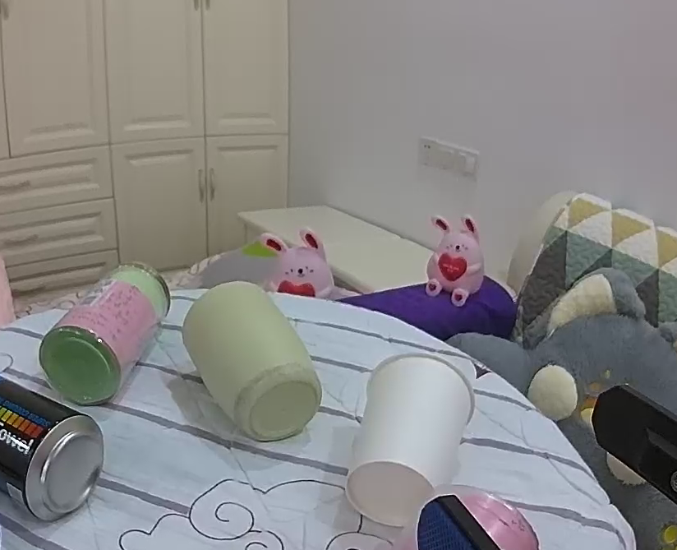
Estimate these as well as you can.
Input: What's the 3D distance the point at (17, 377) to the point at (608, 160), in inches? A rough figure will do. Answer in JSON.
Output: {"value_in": 48}
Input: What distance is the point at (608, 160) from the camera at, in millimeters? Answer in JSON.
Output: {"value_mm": 1063}
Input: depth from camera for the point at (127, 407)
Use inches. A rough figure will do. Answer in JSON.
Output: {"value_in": 13}
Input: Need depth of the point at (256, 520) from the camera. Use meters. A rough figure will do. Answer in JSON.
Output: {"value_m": 0.25}
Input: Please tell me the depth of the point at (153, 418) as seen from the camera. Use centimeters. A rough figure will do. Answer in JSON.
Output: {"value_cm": 33}
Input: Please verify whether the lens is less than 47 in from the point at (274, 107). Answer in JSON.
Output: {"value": false}
